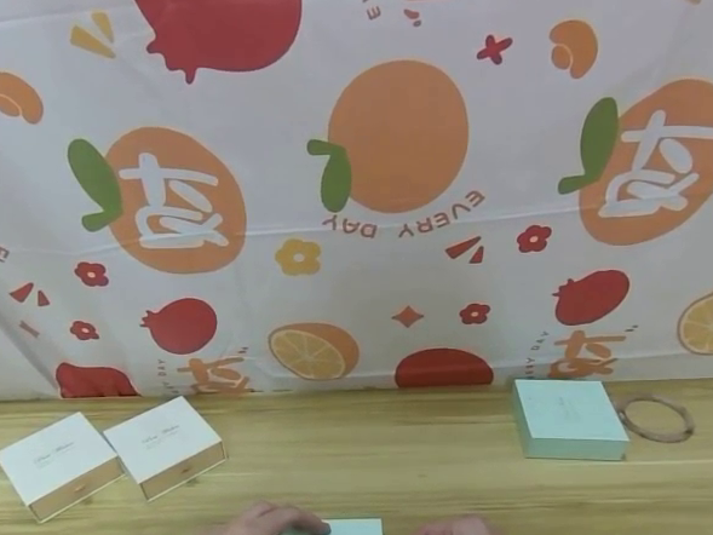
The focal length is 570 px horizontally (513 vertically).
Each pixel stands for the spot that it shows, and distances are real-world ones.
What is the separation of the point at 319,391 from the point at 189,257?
9.69 inches

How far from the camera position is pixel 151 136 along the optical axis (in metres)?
0.461

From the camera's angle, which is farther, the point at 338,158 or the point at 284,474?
the point at 284,474

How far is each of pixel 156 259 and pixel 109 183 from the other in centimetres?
8.6

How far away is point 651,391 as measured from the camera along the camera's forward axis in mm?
652

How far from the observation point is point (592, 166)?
505 mm

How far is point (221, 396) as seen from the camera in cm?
65.6

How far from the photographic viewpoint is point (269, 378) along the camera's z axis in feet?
2.139

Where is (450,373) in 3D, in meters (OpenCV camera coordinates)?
(0.107, 0.135, 0.655)

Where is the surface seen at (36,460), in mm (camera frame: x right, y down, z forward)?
(-309, 205, 509)

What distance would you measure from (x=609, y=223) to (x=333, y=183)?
10.02 inches

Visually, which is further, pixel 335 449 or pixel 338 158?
pixel 335 449

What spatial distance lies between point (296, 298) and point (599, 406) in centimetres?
34.0

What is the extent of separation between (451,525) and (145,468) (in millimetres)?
285

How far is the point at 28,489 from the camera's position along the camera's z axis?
47.7cm

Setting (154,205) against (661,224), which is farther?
(661,224)

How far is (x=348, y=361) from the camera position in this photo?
62.5 centimetres

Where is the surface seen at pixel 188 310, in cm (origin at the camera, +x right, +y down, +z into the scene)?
(-17.0, 4.8, 56.3)

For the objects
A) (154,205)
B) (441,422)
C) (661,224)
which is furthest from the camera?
(441,422)

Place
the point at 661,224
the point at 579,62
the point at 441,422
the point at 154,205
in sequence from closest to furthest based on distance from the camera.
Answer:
1. the point at 579,62
2. the point at 154,205
3. the point at 661,224
4. the point at 441,422

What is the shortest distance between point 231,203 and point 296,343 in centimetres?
19.0

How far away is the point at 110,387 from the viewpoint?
0.636 meters

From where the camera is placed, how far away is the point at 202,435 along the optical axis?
1.797ft
